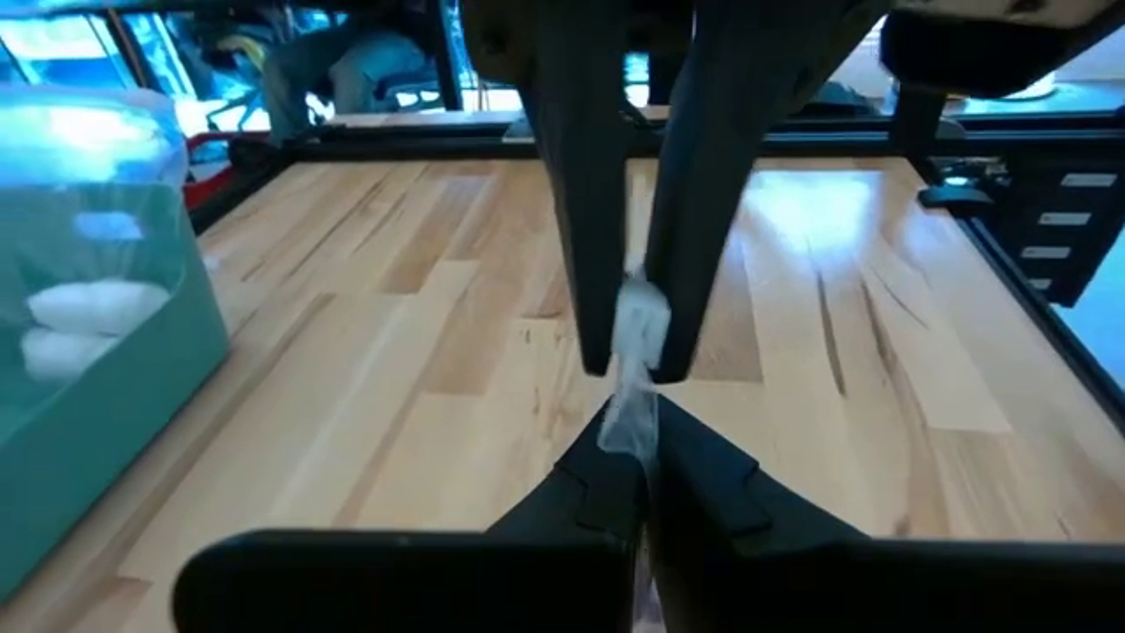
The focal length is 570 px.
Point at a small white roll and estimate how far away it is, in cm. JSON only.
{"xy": [108, 306], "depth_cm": 36.8}
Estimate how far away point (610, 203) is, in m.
0.09
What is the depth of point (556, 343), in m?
0.40
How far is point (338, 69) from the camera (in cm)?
224.2
